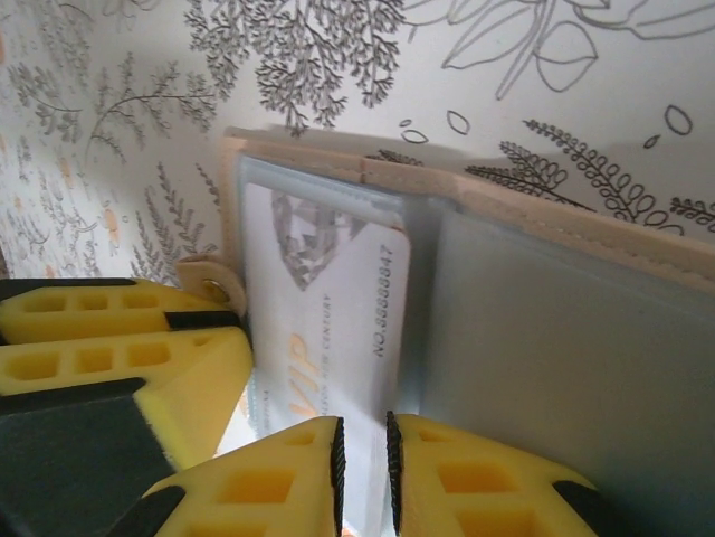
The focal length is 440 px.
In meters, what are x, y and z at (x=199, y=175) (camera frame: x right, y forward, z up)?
(-0.055, 0.149, 0.032)

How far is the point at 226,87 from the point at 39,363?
8.6 cm

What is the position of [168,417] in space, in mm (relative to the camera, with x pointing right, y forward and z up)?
(-44, 100, -34)

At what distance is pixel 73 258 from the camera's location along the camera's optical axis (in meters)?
0.28

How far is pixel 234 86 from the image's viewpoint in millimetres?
124

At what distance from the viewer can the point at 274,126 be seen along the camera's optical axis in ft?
0.38

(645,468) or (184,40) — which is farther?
(184,40)

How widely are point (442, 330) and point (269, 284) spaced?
0.05m

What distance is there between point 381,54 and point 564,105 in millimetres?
39

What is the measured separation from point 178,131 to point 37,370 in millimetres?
89

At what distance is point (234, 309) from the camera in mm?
138

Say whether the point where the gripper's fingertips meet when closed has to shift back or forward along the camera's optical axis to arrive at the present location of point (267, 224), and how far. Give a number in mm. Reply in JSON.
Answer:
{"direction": "forward", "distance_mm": 17}

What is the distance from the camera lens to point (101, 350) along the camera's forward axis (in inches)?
4.16

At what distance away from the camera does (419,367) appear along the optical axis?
9.4 cm

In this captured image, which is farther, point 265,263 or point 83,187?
point 83,187

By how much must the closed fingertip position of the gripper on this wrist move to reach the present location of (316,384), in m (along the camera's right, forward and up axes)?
(-0.013, 0.021, 0.005)

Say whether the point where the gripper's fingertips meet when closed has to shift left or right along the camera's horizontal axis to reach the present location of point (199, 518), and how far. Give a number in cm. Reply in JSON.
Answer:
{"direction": "left", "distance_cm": 2.3}

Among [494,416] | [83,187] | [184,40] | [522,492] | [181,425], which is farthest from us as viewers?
[83,187]

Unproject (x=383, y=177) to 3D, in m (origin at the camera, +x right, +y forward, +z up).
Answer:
(0.005, 0.096, 0.020)

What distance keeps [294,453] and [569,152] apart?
0.07 m

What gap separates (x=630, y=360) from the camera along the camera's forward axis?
0.06 m

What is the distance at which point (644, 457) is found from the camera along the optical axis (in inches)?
2.52

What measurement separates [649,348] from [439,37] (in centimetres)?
6.3

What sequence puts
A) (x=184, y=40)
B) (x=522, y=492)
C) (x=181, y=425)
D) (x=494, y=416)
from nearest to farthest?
(x=522, y=492) < (x=494, y=416) < (x=181, y=425) < (x=184, y=40)

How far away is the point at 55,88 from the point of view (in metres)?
0.22

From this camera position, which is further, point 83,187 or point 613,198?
point 83,187

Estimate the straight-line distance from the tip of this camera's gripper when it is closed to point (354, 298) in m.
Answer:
0.03
